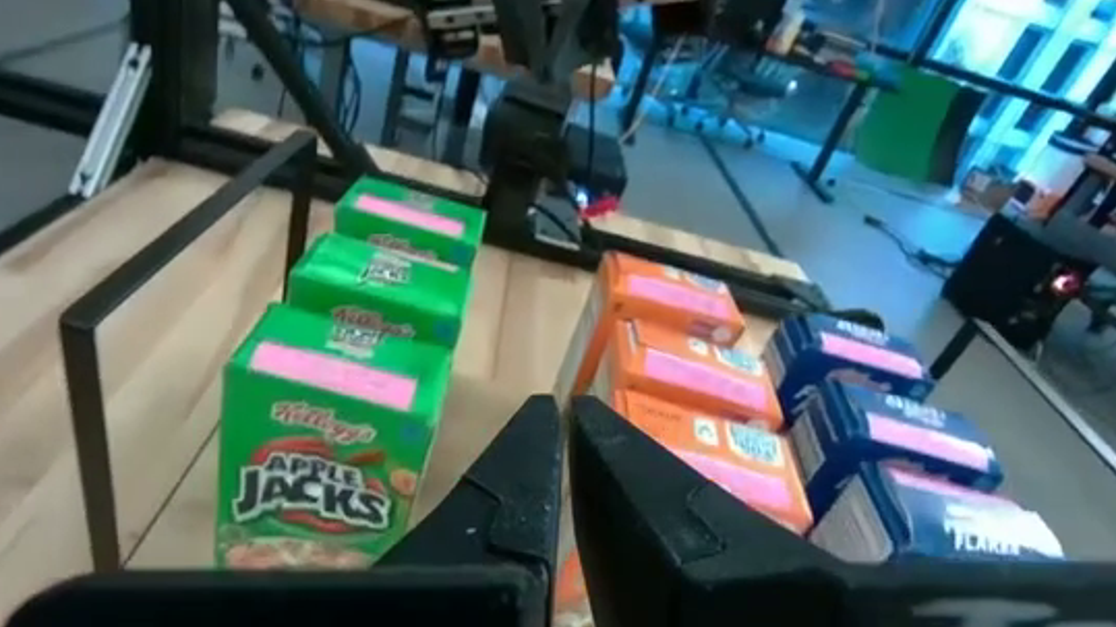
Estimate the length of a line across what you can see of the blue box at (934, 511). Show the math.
Real span: about 7.8 cm
Endpoints: (826, 513), (1033, 511)
Apparent span = sqrt((1033 - 826)^2 + (513 - 511)^2) = 207 px
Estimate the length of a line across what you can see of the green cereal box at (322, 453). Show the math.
Real span: about 7.2 cm
Endpoints: (219, 427), (418, 477)
Apparent span = sqrt((418 - 219)^2 + (477 - 427)^2) = 205 px
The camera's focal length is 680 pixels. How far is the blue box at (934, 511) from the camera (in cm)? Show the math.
Depth = focal length * real span / apparent span = 680 * 7.8 / 207 = 25.6 cm
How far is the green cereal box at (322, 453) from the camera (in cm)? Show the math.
Depth = focal length * real span / apparent span = 680 * 7.2 / 205 = 23.9 cm
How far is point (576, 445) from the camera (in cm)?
9.1
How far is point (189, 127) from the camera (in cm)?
69.7
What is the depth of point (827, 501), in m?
0.30
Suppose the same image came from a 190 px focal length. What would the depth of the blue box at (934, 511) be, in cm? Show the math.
Depth = focal length * real span / apparent span = 190 * 7.8 / 207 = 7.2 cm
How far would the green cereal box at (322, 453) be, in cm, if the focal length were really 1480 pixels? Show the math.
Depth = focal length * real span / apparent span = 1480 * 7.2 / 205 = 52.0 cm
